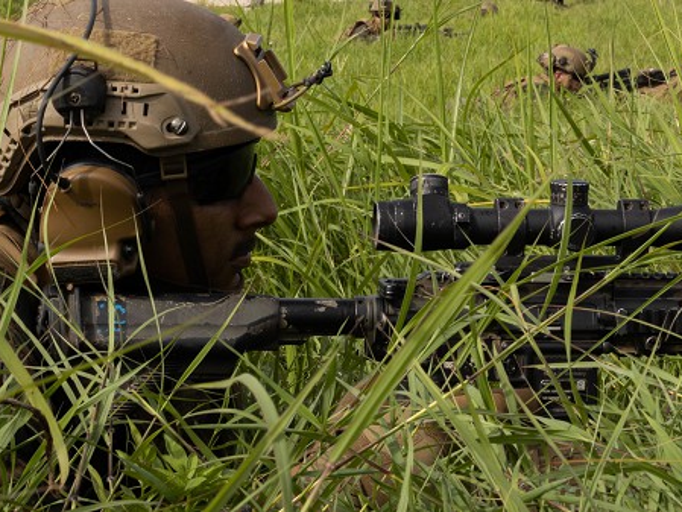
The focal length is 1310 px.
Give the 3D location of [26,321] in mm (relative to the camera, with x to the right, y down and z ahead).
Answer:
(-593, 123, 2463)

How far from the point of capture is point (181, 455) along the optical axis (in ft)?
6.70

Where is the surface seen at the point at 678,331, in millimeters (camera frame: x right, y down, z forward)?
(651, 147, 2538)

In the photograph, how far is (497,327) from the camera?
8.25 feet

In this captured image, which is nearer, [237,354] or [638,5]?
[237,354]

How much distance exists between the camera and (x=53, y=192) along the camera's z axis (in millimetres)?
2429

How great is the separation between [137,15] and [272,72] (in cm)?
31

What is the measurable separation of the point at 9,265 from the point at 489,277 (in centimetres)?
91

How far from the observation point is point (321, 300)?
250 cm

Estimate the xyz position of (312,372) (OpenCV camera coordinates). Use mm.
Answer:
(-67, 270, 3019)

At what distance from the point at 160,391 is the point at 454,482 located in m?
0.53

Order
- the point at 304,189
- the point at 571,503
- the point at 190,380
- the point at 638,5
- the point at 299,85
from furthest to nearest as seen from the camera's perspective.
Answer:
the point at 638,5
the point at 304,189
the point at 299,85
the point at 190,380
the point at 571,503

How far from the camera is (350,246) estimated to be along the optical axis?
3620 millimetres

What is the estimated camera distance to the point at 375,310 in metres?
2.49

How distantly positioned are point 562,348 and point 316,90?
2.06 meters

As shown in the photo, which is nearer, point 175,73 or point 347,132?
point 175,73

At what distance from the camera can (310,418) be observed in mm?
1860

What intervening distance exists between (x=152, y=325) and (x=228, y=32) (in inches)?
30.8

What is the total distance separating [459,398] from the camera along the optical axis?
2.59 metres

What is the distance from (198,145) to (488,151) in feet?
6.03

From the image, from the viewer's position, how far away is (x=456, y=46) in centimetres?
993

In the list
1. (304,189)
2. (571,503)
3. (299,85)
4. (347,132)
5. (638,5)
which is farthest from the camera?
(638,5)

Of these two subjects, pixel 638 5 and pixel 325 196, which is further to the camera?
pixel 638 5
